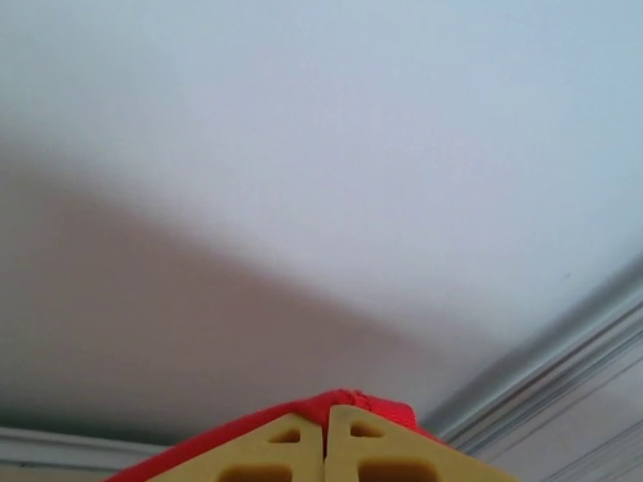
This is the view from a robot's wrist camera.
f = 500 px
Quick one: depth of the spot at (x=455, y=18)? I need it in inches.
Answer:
18 inches.
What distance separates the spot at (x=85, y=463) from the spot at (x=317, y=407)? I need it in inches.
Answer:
About 26 inches apart.
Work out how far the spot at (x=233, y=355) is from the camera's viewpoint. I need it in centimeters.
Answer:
Its depth is about 71 centimeters.
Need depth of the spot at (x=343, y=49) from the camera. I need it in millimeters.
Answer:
456 millimeters from the camera.
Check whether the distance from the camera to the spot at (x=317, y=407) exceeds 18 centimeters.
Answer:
No
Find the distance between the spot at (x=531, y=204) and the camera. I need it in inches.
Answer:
It's roughly 26 inches from the lens.
